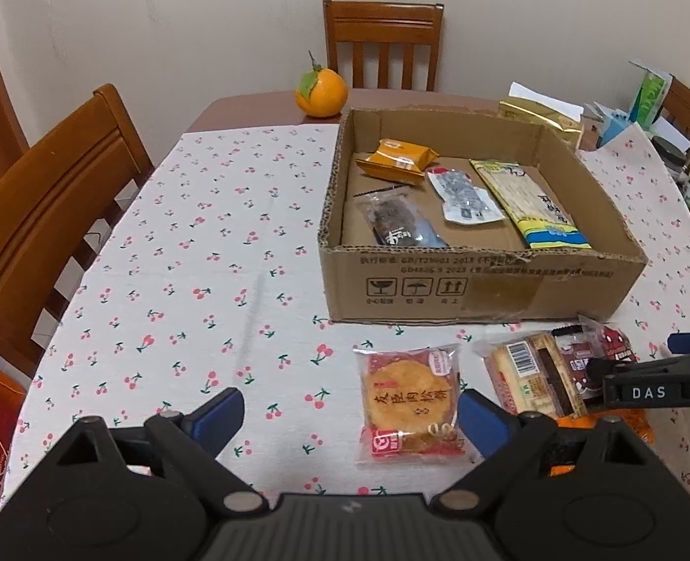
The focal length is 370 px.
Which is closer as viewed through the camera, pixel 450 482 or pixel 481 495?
pixel 481 495

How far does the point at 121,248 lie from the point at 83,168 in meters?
0.17

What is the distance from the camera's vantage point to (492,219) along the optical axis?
31.8 cm

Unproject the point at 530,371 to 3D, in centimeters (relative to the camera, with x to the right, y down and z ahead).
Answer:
(12.7, 6.0, 22.3)

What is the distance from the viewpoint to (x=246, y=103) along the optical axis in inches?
23.51

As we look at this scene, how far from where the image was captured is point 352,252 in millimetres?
221

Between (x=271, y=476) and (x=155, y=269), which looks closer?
(x=271, y=476)

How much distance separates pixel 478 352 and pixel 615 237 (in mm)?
165

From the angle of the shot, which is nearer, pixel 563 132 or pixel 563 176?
pixel 563 176

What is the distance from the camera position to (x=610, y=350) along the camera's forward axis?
22.3 centimetres

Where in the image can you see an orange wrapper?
[573, 424]

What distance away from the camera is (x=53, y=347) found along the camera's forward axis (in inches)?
10.37

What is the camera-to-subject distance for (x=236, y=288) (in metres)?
0.30

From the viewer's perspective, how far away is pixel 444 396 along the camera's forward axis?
212mm

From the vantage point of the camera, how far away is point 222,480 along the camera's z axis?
0.06 metres

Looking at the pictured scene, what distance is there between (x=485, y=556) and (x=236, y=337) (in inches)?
9.96

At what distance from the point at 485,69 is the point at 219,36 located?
0.95 m

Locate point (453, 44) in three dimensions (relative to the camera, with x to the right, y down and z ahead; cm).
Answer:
(36.8, -82.7, 104.8)

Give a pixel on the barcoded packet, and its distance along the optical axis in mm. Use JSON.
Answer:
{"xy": [529, 377], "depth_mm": 220}
